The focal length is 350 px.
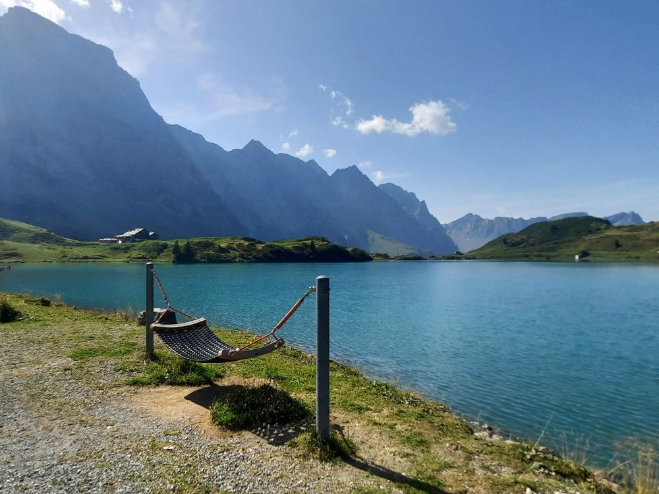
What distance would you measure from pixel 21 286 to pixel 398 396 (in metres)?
73.4

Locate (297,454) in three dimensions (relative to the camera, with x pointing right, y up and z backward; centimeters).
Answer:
(-72, -466, -795)

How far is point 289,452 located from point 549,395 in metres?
16.2

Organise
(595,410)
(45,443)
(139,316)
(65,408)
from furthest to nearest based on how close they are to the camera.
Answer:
1. (139,316)
2. (595,410)
3. (65,408)
4. (45,443)

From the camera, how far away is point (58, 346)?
16.4 meters

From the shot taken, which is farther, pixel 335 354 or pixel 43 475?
pixel 335 354

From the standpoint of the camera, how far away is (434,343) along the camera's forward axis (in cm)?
2862

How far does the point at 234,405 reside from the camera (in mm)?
9875

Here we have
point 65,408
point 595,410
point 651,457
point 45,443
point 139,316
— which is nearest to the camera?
point 45,443

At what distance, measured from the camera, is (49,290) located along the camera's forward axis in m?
56.7

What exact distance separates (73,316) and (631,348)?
142 ft

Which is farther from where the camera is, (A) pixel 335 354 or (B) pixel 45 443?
(A) pixel 335 354

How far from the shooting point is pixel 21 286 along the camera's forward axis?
62594mm

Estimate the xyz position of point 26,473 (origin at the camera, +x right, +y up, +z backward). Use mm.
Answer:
(-5846, -4371, -6832)

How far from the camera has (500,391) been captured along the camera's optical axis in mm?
18328

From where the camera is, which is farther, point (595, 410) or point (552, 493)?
point (595, 410)

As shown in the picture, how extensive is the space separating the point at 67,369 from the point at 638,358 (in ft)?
115

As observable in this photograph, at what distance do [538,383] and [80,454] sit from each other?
70.1 ft

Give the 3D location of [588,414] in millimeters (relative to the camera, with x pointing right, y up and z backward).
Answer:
(11748, -7598, -16031)

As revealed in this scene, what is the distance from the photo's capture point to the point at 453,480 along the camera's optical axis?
297 inches

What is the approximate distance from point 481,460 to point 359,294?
54113 mm

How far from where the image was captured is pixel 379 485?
22.9 ft

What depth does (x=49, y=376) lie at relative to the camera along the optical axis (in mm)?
12406
